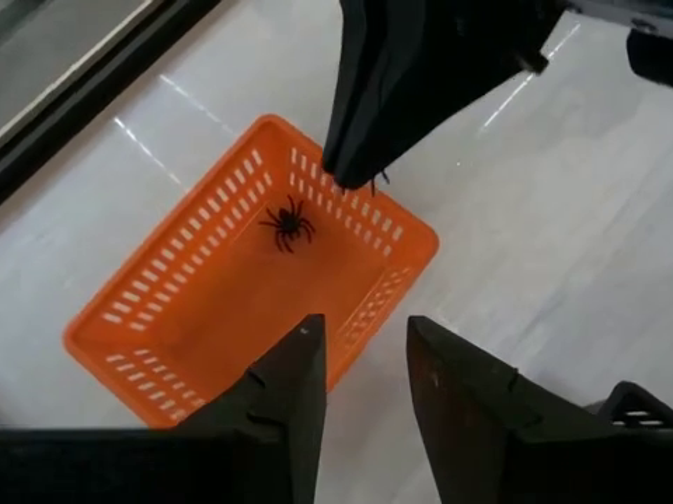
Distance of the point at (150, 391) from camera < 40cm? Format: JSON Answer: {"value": true}
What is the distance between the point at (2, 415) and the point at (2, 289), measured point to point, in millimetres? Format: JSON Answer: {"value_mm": 74}
